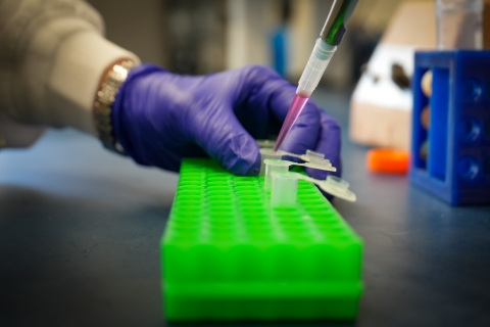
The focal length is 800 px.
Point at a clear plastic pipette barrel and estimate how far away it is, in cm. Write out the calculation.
Pixel: (306, 85)
Edges: (275, 150), (327, 43)
Apparent size = √((327 - 275)² + (150 - 43)²) = 119 px
Physical size ≈ 6.3 cm
Distance = focal length · physical size / apparent size = 800 · 6.3 / 119 = 42.4 cm
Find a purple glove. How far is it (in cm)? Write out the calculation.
Pixel: (214, 118)
Edges: (112, 111), (339, 128)
Apparent size = √((339 - 112)² + (128 - 111)²) = 228 px
Physical size ≈ 14.3 cm
Distance = focal length · physical size / apparent size = 800 · 14.3 / 228 = 50.2 cm
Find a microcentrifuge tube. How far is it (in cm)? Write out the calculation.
Pixel: (284, 189)
Edges: (281, 205), (287, 172)
Apparent size = √((287 - 281)² + (205 - 172)²) = 34 px
Physical size ≈ 1.6 cm
Distance = focal length · physical size / apparent size = 800 · 1.6 / 34 = 37.6 cm
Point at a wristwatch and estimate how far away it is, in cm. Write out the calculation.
Pixel: (108, 102)
Edges: (104, 146), (115, 62)
Apparent size = √((115 - 104)² + (146 - 62)²) = 85 px
Physical size ≈ 5.7 cm
Distance = focal length · physical size / apparent size = 800 · 5.7 / 85 = 53.6 cm
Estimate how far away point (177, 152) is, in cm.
52.1
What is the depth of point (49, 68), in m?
0.559
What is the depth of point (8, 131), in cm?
59.4
